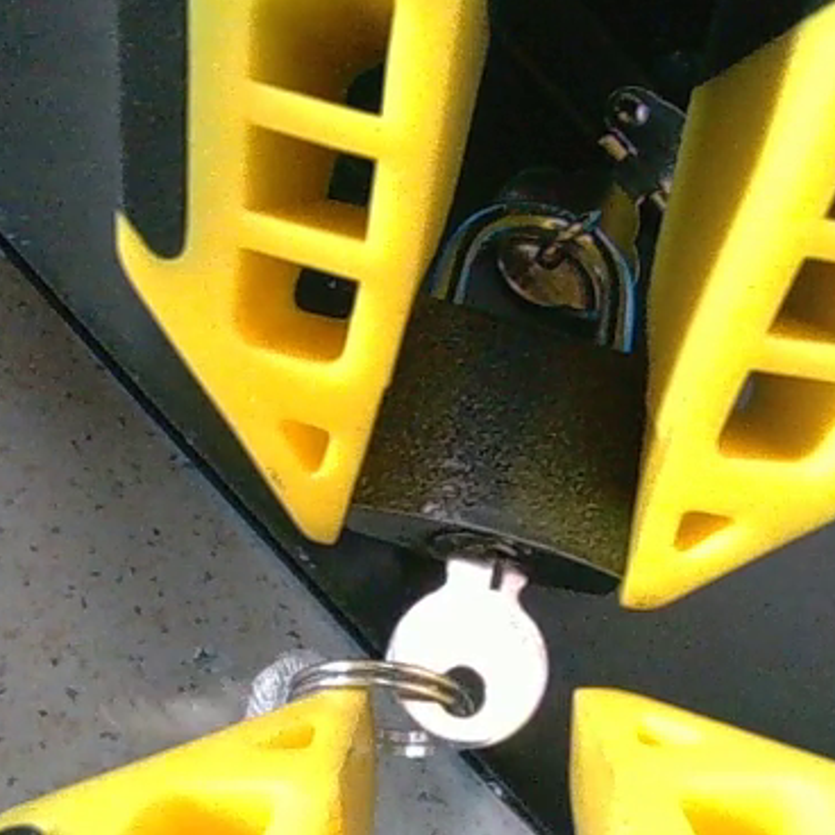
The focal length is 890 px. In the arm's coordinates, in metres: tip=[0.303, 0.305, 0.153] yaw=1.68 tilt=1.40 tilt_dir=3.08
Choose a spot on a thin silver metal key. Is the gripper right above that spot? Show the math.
Thin silver metal key: at (473, 627)
Going straight down, the gripper lands at: (472, 733)
Offset right in the image ≈ -0.004 m
Offset up in the image ≈ 0.008 m
Image right, in the arm's axes = (cos(yaw), sin(yaw)) = (cos(1.68), sin(1.68)) = (-0.109, 0.994)
Image up, in the arm's axes = (-sin(yaw), cos(yaw)) = (-0.994, -0.109)
Move = offset right × image right + offset up × image up = -0.004 × (-0.109, 0.994) + 0.008 × (-0.994, -0.109) = (-0.008, -0.005) m
Target = tip + move = (0.303, 0.305) + (-0.008, -0.005) = (0.295, 0.300) m
Distance to move = √((-0.008)² + (-0.005)²) = 0.009 m
Lined up (within 0.02 m)? 0.009 < 0.02, so yes
